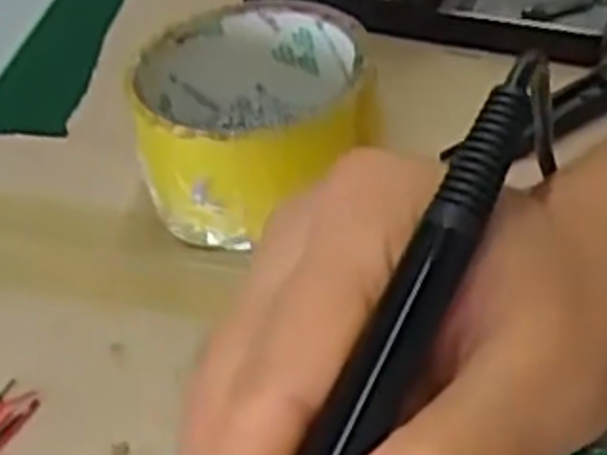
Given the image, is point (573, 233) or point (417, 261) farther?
point (573, 233)

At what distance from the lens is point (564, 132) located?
0.396 meters

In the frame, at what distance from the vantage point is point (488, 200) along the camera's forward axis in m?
0.206

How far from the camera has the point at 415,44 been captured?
1.465 feet

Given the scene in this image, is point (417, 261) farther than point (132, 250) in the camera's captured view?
No

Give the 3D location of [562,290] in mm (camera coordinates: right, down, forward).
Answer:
(55, 13, 224)

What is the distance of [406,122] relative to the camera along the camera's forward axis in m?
0.460

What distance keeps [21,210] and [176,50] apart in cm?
8.1

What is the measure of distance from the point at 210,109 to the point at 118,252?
7.4cm

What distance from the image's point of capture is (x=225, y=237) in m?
0.360

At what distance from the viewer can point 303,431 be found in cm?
19.9

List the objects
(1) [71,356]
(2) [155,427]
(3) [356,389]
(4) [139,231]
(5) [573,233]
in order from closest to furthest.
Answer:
(3) [356,389] → (5) [573,233] → (2) [155,427] → (1) [71,356] → (4) [139,231]

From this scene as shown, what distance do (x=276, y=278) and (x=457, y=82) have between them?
24.3 cm

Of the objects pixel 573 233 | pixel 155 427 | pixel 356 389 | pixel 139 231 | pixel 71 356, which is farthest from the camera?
pixel 139 231

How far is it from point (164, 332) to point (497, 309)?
0.151 m

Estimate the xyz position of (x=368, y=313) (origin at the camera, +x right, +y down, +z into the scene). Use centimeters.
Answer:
(1.3, 1.7, 20.7)

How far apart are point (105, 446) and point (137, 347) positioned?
38 millimetres

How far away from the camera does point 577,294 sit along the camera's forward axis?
22.9cm

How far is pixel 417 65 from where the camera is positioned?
450 mm

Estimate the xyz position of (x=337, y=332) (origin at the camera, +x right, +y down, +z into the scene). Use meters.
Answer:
(0.007, 0.020, 0.204)

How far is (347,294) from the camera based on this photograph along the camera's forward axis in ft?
0.683

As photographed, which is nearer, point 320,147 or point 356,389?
point 356,389
